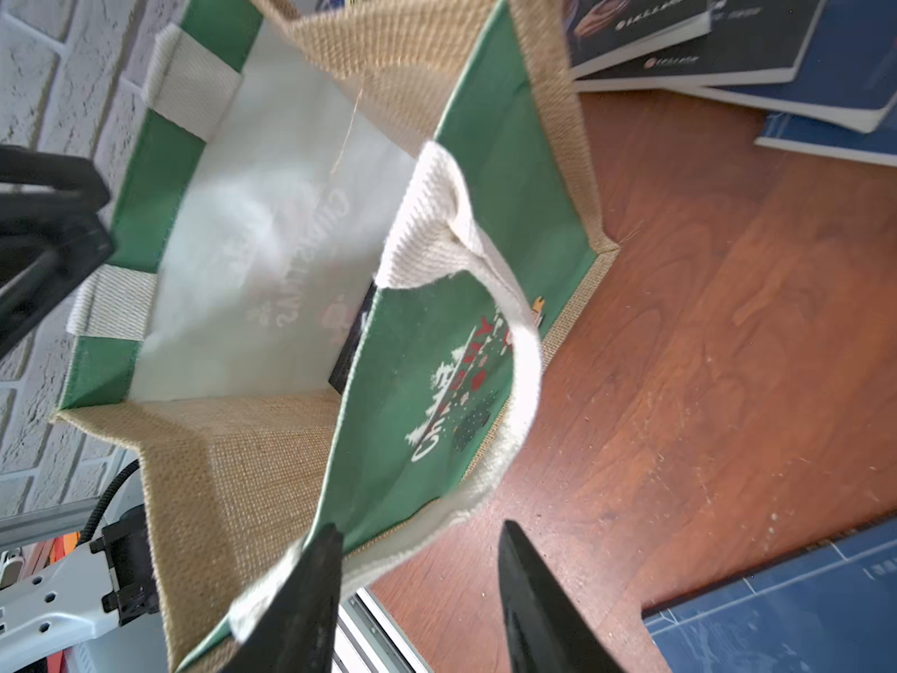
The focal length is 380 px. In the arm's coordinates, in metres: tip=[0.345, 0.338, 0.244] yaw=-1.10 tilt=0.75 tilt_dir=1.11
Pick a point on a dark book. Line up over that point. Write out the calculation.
Dark book: pixel (752, 50)
Going straight down, the gripper lands at: (571, 436)
Offset right in the image ≈ 0.120 m
Offset up in the image ≈ 0.233 m
Image right, in the arm's axes = (cos(yaw), sin(yaw)) = (cos(-1.10), sin(-1.10)) = (0.454, -0.891)
Image up, in the arm's axes = (-sin(yaw), cos(yaw)) = (0.891, 0.454)
Move = offset right * image right + offset up * image up = 0.120 * (0.454, -0.891) + 0.233 * (0.891, 0.454) = (0.262, -0.001) m
Goal = tip + move = (0.345, 0.338) + (0.262, -0.001) = (0.607, 0.337) m
Distance to move = sqrt(0.262^2 + (-0.001)^2) = 0.262 m
Lined up before the move (within 0.02 m)? 0.262 >= 0.02, so no
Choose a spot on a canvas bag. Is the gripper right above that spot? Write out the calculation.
Canvas bag: pixel (236, 456)
Going straight down, the gripper lands at: (571, 436)
Offset right in the image ≈ -0.170 m
Offset up in the image ≈ -0.004 m
Image right, in the arm's axes = (cos(yaw), sin(yaw)) = (cos(-1.10), sin(-1.10)) = (0.454, -0.891)
Image up, in the arm's axes = (-sin(yaw), cos(yaw)) = (0.891, 0.454)
Move = offset right * image right + offset up * image up = -0.170 * (0.454, -0.891) + (-0.004) * (0.891, 0.454) = (-0.081, 0.150) m
Goal = tip + move = (0.345, 0.338) + (-0.081, 0.150) = (0.264, 0.488) m
Distance to move = sqrt((-0.081)^2 + 0.150^2) = 0.170 m
Lined up (within 0.02 m)? 0.170 >= 0.02, so no
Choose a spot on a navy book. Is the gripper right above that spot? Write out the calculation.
Navy book: pixel (875, 40)
Going straight down, the gripper lands at: (571, 436)
Offset right in the image ≈ 0.173 m
Offset up in the image ≈ 0.219 m
Image right, in the arm's axes = (cos(yaw), sin(yaw)) = (cos(-1.10), sin(-1.10)) = (0.454, -0.891)
Image up, in the arm's axes = (-sin(yaw), cos(yaw)) = (0.891, 0.454)
Move = offset right * image right + offset up * image up = 0.173 * (0.454, -0.891) + 0.219 * (0.891, 0.454) = (0.274, -0.055) m
Goal = tip + move = (0.345, 0.338) + (0.274, -0.055) = (0.619, 0.283) m
Distance to move = sqrt(0.274^2 + (-0.055)^2) = 0.279 m
Lined up (within 0.02 m)? 0.279 >= 0.02, so no
